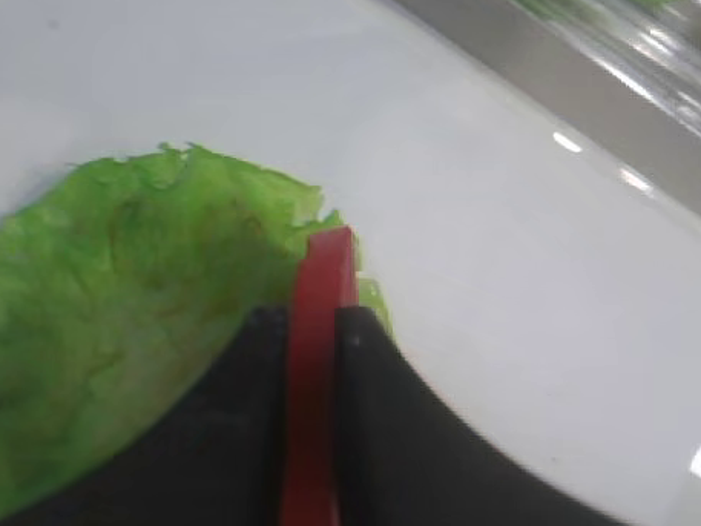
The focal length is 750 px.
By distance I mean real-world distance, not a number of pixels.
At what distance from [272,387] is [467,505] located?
0.035 meters

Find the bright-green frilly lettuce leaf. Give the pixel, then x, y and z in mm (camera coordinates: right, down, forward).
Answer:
(117, 327), at (-58, 16, 184)

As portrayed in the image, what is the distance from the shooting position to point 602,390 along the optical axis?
23.1cm

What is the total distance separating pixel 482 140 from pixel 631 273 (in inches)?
2.41

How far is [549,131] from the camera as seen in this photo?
234 mm

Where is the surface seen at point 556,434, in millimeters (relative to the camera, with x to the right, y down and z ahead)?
(60, 50, 227)

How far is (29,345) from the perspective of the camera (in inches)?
7.05

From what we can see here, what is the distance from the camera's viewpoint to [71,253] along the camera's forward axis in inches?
7.18

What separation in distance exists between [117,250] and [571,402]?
13.8 cm

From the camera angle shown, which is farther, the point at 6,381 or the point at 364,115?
the point at 364,115

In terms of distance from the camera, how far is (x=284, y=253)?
193 mm

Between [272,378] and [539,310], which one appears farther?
[539,310]

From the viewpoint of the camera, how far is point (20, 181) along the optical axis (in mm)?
201

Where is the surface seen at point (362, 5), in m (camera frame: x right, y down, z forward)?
(0.004, -0.079, 0.224)

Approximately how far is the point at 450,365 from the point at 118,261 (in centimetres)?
9.9

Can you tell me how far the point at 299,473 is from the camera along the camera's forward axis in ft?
0.386

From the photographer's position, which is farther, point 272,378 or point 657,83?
point 657,83

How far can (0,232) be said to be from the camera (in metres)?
0.182
